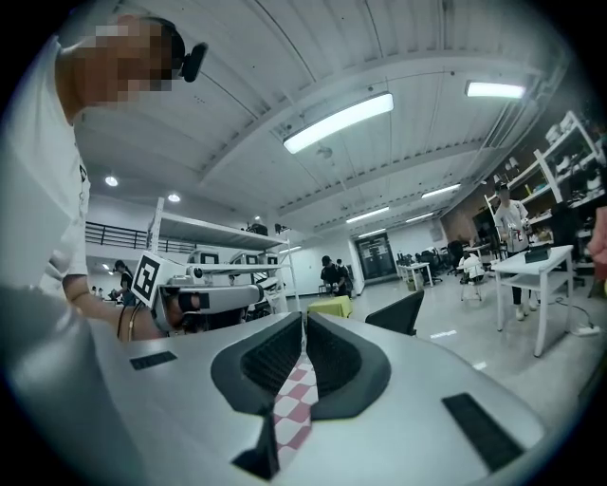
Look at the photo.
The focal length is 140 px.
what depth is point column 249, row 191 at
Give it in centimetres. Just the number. 258.6
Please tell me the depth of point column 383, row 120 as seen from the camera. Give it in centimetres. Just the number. 144.3
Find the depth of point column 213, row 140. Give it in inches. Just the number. 54.9
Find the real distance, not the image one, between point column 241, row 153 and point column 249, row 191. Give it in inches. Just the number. 36.2
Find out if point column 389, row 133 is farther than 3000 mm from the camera no
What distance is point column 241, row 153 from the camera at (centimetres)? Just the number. 172.0
